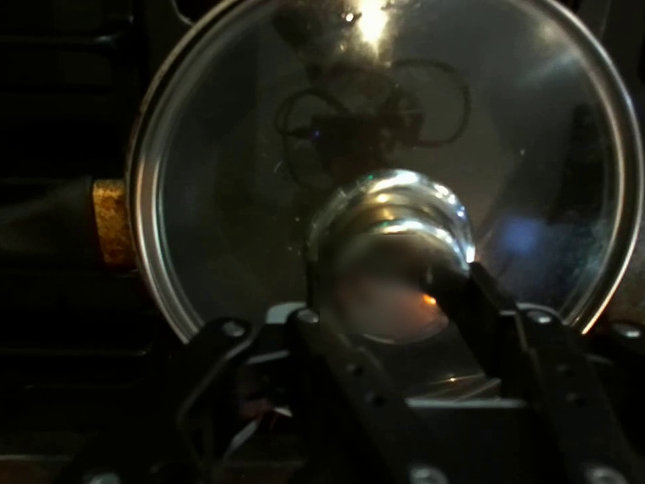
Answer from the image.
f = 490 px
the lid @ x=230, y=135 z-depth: 0.180 m
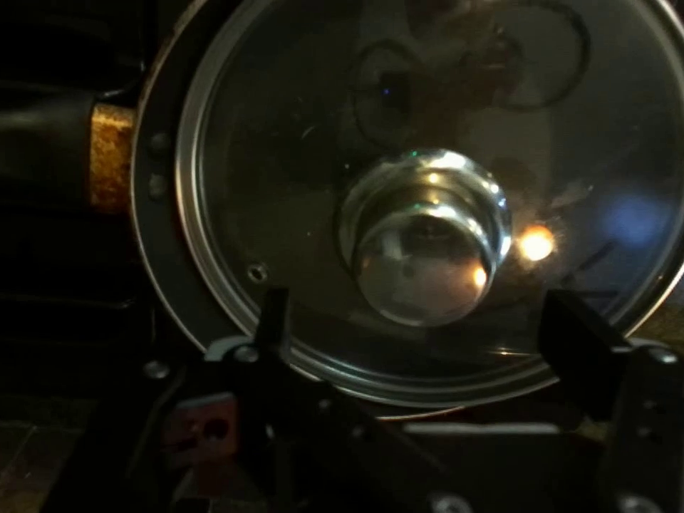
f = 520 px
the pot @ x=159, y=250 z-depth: 0.204 m
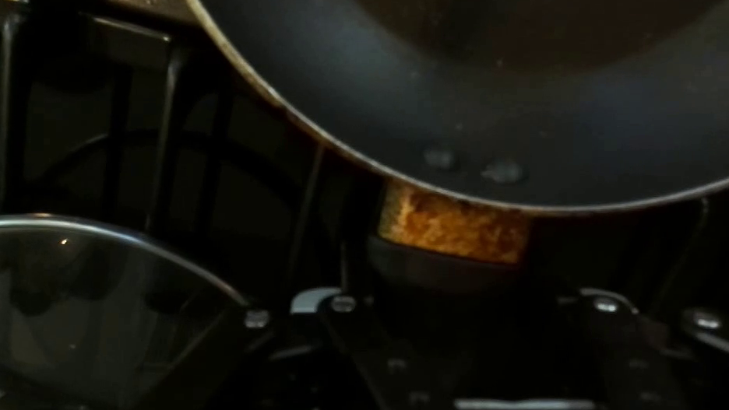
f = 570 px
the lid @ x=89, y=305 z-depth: 0.200 m
